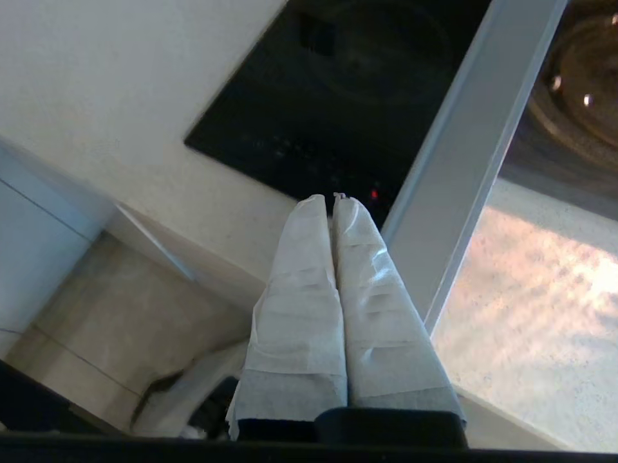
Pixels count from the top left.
Depth reading at the point at [611, 290]? (Unit: mm) Digits only. -> 442
Given the point at [552, 98] and the point at [161, 278], return the one closer to the camera. -> point at [552, 98]
Compute the norm of the vector from the point at [260, 27] to the point at [161, 278]. (Unit: mm) Digits only. -> 946
What depth would a depth sensor at the camera report for the point at [260, 27]? (Unit: mm) Digits only. -> 569
Check: the point at [321, 144] nearer than 790 mm to camera? Reply YES or NO. -> YES.
